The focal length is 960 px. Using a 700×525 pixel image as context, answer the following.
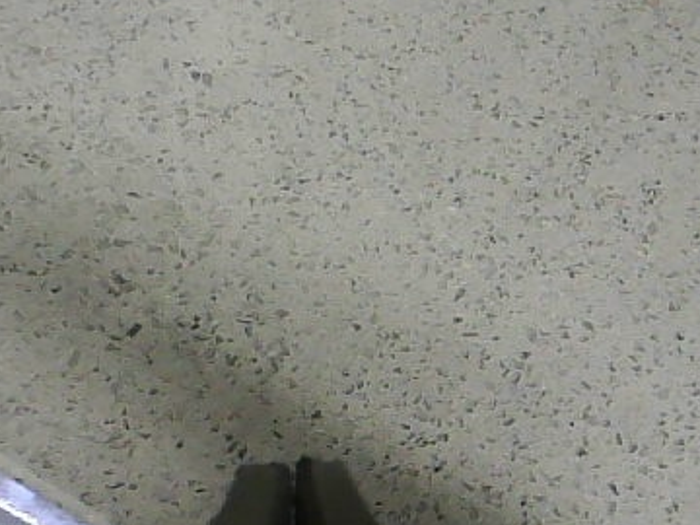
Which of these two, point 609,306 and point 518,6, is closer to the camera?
point 609,306

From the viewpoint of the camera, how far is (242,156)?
252 mm

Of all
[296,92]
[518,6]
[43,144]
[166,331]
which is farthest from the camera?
[518,6]

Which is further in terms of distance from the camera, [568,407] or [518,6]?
[518,6]

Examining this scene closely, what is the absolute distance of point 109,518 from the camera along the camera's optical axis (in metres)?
0.197

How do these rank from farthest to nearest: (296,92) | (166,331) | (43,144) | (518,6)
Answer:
(518,6), (296,92), (43,144), (166,331)

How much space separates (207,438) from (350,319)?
4.6 centimetres

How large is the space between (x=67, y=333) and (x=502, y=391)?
10.2 centimetres

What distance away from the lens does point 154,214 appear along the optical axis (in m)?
0.237

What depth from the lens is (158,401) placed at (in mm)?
212

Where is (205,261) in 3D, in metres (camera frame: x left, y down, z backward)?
(0.035, 0.000, -0.233)

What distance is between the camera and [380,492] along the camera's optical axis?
0.687 feet

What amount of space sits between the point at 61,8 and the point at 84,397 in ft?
0.393

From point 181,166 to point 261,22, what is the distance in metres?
0.058

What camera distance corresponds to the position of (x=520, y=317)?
9.39 inches

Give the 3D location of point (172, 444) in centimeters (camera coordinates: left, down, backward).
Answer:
(3.9, 4.0, -20.7)

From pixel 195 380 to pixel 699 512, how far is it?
4.61 inches

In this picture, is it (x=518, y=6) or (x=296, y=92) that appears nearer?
(x=296, y=92)

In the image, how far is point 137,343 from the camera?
218 mm

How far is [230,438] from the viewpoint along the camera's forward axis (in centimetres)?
21.0

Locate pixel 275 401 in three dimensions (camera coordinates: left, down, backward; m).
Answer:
(0.017, 0.032, -0.217)

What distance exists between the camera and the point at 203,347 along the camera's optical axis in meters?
0.221

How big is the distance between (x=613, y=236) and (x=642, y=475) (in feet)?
0.216
